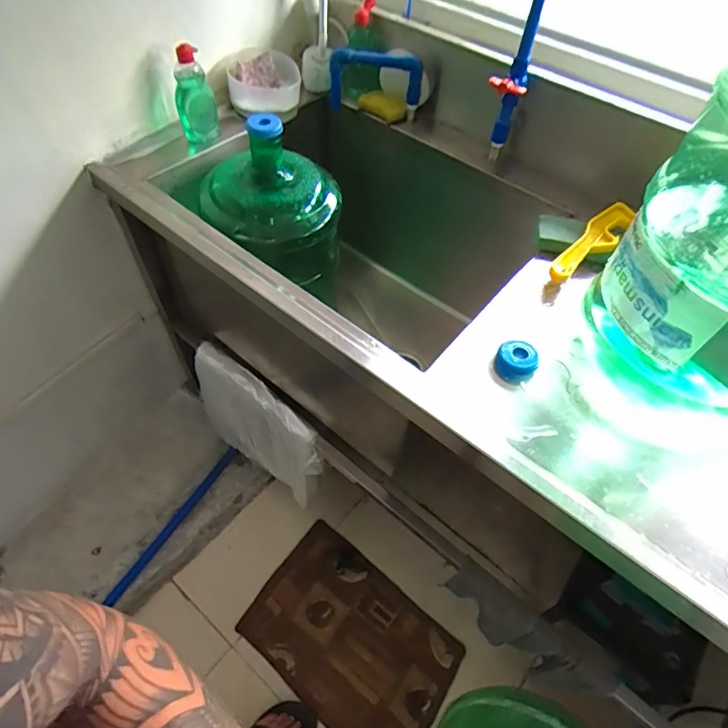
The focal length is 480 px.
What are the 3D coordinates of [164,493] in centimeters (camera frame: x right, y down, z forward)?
(-51.4, 33.3, 122.7)

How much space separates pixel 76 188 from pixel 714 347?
93.8cm

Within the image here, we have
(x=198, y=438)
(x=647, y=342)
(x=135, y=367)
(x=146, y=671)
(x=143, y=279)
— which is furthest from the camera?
(x=198, y=438)

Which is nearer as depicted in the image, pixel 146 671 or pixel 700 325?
pixel 146 671

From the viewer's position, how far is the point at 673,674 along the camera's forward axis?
965 mm

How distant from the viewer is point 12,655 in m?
0.245

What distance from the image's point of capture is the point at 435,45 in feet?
2.938

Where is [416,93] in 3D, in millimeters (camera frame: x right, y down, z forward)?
(102, -523, 919)

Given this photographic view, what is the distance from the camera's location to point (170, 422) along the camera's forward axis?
1.264m

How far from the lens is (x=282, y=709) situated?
1.065m

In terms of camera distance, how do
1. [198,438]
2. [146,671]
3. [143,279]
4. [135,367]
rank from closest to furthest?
[146,671] < [143,279] < [135,367] < [198,438]

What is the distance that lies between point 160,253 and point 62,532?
0.726 metres

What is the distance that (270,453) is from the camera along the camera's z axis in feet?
3.784

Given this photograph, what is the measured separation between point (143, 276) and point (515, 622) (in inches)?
36.91

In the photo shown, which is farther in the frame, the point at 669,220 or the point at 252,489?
the point at 252,489

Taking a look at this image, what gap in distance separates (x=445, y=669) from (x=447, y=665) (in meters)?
0.010

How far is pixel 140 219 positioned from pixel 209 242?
13.0 centimetres

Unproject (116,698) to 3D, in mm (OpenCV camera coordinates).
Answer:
(-164, 222, 315)

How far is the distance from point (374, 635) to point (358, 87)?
123.7 centimetres

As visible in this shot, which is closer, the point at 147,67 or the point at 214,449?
the point at 147,67

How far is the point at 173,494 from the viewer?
4.056 feet

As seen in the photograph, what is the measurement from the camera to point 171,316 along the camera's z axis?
1045mm

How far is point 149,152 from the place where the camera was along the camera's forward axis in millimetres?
845
